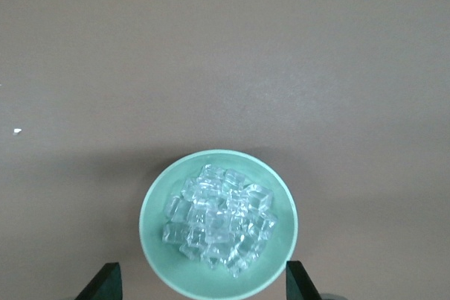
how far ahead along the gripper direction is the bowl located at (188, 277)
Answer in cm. 9.7
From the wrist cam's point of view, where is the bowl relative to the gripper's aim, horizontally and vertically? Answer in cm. left 2.0; down 5.7
